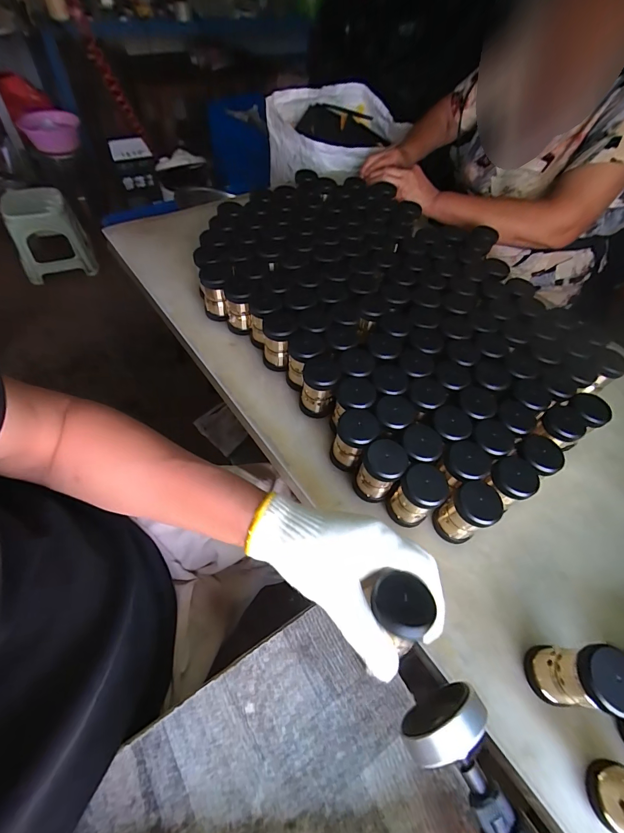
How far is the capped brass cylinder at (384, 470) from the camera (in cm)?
40.1
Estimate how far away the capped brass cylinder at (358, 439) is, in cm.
42.2
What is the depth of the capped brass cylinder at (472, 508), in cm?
38.6
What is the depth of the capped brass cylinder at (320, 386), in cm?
46.4
